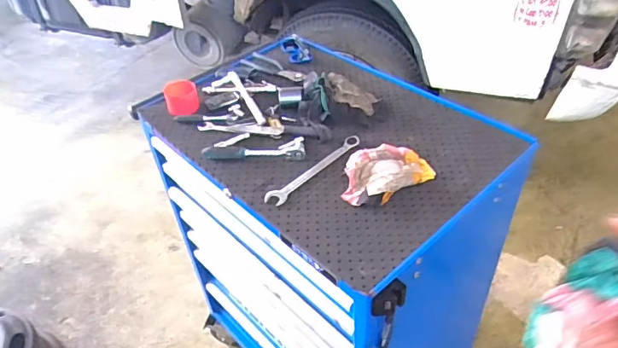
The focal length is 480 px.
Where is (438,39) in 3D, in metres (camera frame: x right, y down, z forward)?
(0.473, -0.492, 1.752)

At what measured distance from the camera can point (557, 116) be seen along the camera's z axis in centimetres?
169.9

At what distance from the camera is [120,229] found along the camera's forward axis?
2.26 meters

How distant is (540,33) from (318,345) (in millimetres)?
1213

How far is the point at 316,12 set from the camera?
81.81 inches

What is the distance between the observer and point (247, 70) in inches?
44.87

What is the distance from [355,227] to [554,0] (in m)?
1.17

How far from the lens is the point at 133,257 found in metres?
2.06

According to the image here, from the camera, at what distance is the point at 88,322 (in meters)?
1.76

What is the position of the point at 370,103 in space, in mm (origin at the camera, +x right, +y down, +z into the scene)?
(128, -145, 987)

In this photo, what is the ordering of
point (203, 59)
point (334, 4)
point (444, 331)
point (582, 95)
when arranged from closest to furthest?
point (444, 331) → point (582, 95) → point (334, 4) → point (203, 59)

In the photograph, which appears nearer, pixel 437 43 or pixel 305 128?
pixel 305 128

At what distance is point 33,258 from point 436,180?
190.0cm

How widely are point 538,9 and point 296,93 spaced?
962mm

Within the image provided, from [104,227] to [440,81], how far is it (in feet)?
5.46

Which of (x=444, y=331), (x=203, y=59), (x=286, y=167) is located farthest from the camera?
(x=203, y=59)

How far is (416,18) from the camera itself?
5.656 feet

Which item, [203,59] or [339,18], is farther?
[203,59]

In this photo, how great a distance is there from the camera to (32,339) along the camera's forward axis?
1.55 m

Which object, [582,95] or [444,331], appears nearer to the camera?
[444,331]

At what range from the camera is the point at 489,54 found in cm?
168.7

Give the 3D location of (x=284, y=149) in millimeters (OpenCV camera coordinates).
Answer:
(-46, -46, 901)

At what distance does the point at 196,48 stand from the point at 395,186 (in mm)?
1706
